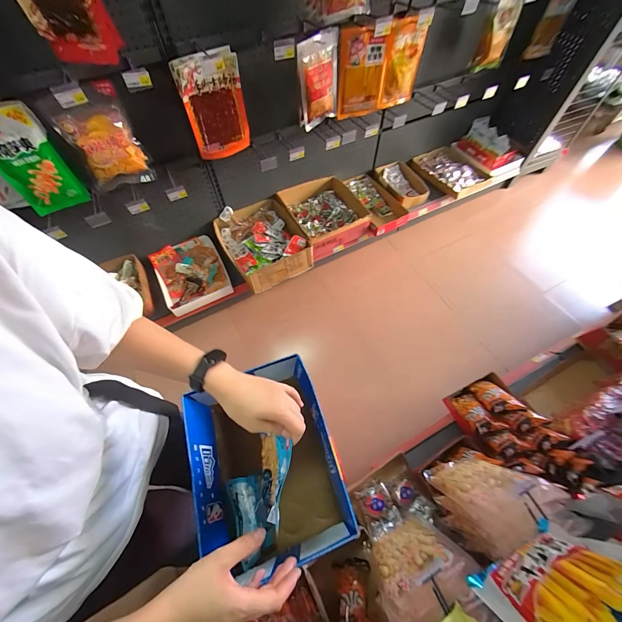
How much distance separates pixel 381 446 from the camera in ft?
4.041

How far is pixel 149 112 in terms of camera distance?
96.2 centimetres

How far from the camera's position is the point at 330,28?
83.8cm

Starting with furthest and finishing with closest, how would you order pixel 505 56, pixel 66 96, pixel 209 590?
pixel 505 56
pixel 66 96
pixel 209 590

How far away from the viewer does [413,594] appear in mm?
549

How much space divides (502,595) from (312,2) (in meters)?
1.399

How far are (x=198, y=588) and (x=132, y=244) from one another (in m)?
1.292

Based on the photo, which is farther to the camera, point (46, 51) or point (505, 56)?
point (505, 56)

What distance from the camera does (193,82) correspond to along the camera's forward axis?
0.854 m

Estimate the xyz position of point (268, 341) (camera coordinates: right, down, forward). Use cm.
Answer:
(-22.0, 15.8, 148.7)

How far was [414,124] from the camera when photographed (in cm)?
163.7

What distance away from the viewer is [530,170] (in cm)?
173.6

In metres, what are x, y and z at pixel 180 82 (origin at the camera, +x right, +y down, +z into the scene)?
(-0.381, -0.670, 0.840)

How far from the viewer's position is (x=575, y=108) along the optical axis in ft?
4.874

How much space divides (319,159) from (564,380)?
59.76 inches

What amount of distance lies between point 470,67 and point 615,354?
130.2 centimetres

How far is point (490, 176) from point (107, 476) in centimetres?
199.1

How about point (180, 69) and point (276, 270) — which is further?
point (276, 270)

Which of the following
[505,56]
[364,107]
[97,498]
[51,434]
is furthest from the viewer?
[505,56]

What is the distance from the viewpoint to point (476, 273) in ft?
5.020

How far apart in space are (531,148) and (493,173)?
25.4 centimetres

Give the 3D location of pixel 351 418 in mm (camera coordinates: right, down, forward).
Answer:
(191, 502, 1339)

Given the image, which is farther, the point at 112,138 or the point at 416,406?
the point at 416,406
